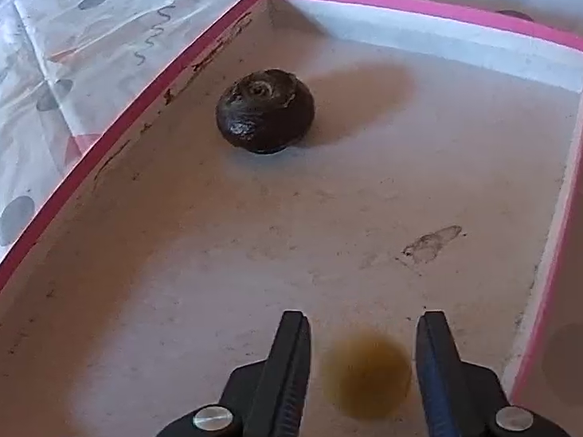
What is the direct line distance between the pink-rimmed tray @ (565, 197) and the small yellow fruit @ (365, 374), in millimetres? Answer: 90 millimetres
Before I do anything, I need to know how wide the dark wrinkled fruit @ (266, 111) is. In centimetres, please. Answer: 4.4 centimetres
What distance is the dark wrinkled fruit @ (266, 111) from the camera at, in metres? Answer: 0.201 metres
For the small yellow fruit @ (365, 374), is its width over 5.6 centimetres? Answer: Nope
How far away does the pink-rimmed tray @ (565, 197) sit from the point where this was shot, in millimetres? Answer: 161 millimetres
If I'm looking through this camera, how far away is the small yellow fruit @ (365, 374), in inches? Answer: 5.4 inches
